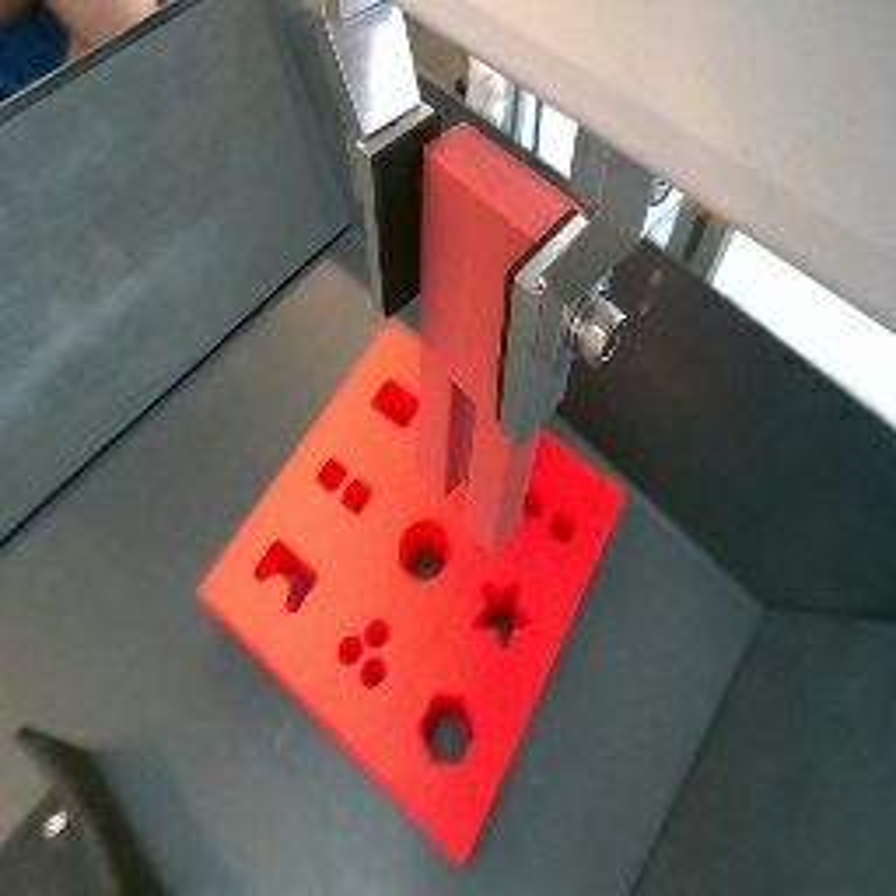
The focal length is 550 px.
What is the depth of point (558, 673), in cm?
41.8
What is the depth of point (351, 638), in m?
0.382
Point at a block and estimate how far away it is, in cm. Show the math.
Pixel: (365, 589)
Opposite edges: (273, 480), (544, 679)
Size in the image = √((544 - 273)² + (679 - 480)²) = 336 px
Real size ≈ 23.0 cm
Distance from the camera = focal length × real size / size in the image = 550 × 23.0 / 336 = 37.6 cm
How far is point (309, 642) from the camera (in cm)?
37.8
